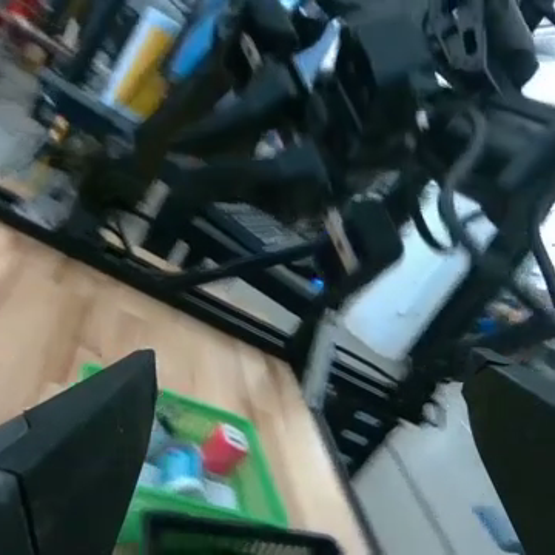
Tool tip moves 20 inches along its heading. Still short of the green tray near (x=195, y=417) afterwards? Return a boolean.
false
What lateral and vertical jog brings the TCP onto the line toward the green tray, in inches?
Translate 2.7 inches to the left and 7.3 inches down.
